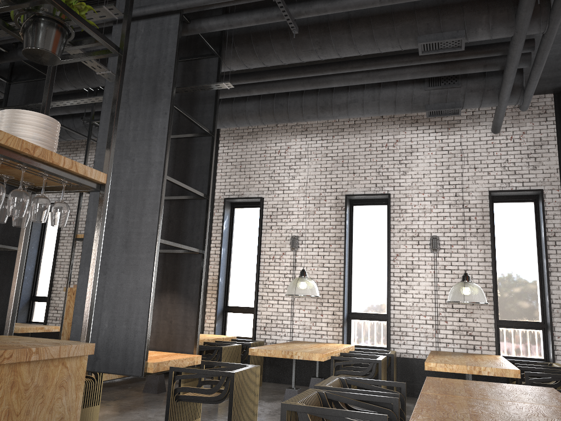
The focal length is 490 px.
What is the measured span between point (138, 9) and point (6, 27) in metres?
2.28

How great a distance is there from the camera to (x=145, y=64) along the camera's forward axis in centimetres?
503

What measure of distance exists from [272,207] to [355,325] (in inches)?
104

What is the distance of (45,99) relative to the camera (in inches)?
129

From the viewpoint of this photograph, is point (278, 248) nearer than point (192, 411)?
No

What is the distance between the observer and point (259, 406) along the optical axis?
644 centimetres

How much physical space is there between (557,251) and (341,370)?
3.91m

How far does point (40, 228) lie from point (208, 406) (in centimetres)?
707

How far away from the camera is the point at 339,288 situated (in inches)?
336

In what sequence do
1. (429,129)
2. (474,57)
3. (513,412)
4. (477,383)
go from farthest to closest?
1. (429,129)
2. (474,57)
3. (477,383)
4. (513,412)

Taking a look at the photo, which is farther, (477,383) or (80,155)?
(80,155)

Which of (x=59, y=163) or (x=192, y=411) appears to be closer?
(x=59, y=163)

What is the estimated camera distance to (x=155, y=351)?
5373 mm

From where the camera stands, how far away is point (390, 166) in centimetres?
871

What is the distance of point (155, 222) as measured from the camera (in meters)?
4.57

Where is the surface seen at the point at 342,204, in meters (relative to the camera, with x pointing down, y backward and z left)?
(0.07, -8.85, -1.12)

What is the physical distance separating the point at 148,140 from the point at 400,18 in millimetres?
3044

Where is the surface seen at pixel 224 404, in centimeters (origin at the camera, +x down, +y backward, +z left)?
(270, -643, 74)

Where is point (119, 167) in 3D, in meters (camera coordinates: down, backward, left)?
(-0.33, -4.85, 1.61)

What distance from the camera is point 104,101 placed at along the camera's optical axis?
16.7 ft

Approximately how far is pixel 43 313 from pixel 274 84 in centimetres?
760

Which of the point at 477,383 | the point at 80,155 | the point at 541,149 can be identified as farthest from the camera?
the point at 80,155

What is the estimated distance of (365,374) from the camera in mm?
6079
